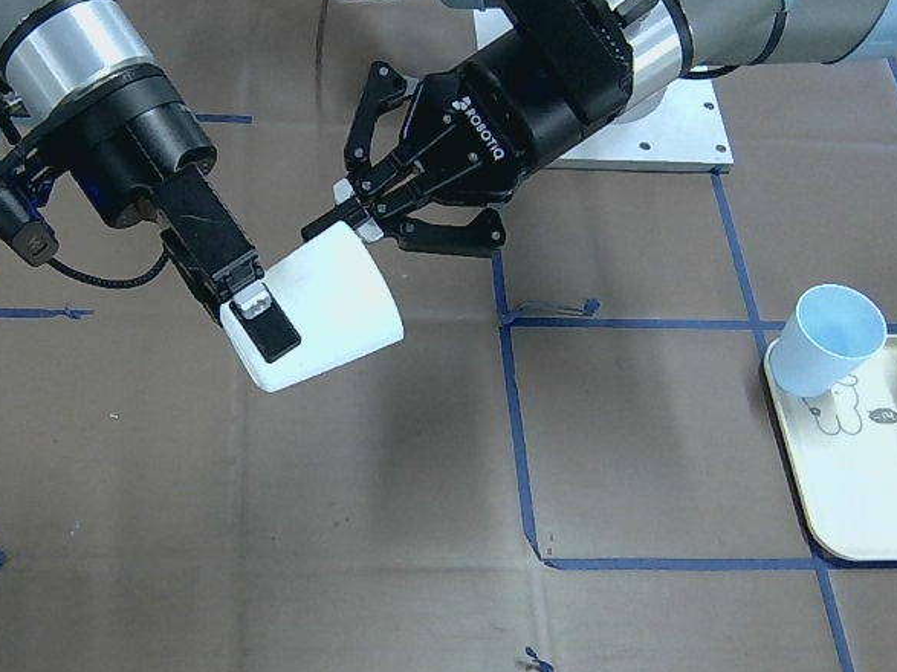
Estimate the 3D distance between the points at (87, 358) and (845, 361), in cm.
65.4
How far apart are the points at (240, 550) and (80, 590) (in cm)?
12.9
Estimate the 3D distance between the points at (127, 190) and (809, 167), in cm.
81.7
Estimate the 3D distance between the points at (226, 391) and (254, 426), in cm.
4.4
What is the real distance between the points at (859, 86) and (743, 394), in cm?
44.6
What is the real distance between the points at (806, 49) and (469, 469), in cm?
40.3
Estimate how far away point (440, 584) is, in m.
0.852
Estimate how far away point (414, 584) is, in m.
0.851
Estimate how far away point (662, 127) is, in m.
1.098
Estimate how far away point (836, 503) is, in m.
0.902
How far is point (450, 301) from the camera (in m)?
0.993
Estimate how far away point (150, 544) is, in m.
0.859
